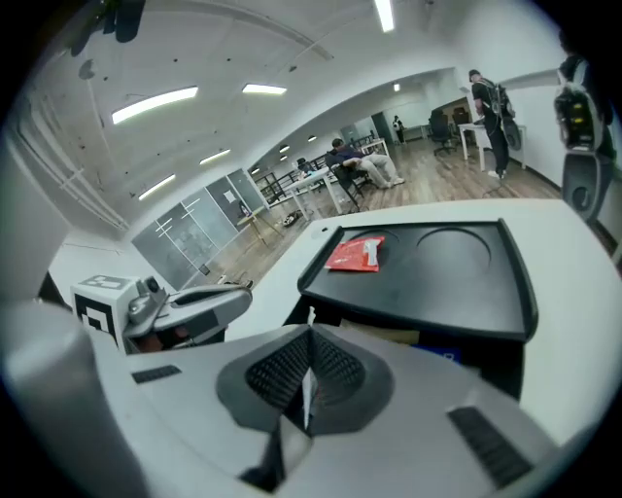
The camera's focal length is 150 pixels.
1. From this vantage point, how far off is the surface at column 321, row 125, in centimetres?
Roughly 365.9 centimetres.
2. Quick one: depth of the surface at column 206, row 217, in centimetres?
I'd estimate 426.4 centimetres.
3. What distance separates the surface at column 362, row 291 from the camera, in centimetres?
Estimated at 14.6 centimetres.
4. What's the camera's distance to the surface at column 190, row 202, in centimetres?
393.8 centimetres, roughly.
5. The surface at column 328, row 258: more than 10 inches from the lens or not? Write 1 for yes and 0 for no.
0
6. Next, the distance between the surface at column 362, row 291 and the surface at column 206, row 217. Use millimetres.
Looks like 5630 millimetres.
